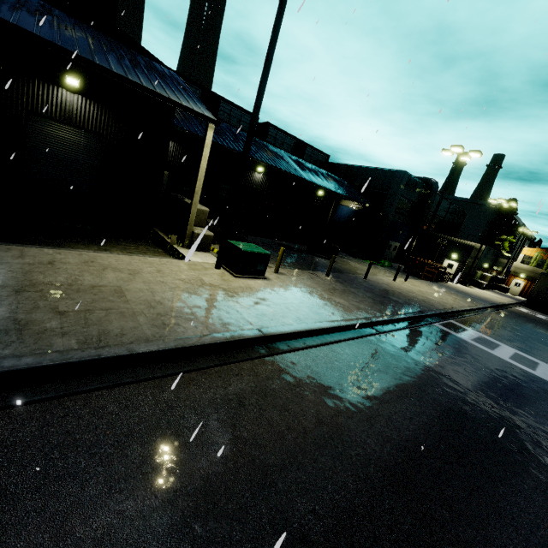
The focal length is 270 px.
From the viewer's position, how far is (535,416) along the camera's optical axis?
23.3 ft

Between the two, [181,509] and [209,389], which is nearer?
[181,509]

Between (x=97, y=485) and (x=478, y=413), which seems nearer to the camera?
(x=97, y=485)

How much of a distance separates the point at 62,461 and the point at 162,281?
5231mm

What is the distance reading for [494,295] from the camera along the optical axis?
31203mm

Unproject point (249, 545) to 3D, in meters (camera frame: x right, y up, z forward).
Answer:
(-0.25, -2.74, 2.76)

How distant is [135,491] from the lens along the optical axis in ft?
9.61

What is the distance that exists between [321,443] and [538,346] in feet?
56.3

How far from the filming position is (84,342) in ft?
14.7

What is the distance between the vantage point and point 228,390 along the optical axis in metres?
4.77

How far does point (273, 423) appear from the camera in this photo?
4.37 meters

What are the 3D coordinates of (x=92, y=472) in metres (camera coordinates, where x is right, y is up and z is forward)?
(-1.97, -2.16, 2.98)

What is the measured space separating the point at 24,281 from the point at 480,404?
10.9 m

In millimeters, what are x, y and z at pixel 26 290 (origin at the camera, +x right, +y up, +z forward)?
(-4892, -331, 5426)

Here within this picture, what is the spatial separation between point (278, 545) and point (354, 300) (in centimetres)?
1069

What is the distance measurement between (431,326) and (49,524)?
44.2 ft

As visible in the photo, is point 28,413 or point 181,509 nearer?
point 181,509

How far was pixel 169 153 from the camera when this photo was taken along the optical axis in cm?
2186

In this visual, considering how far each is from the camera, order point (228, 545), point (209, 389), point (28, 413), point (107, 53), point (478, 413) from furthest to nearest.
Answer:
point (107, 53) → point (478, 413) → point (209, 389) → point (28, 413) → point (228, 545)

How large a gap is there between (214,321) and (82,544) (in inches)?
166

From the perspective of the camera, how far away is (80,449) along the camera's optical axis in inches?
125

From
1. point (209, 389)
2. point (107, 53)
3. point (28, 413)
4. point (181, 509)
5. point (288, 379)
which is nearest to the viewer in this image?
point (181, 509)

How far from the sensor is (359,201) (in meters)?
29.0
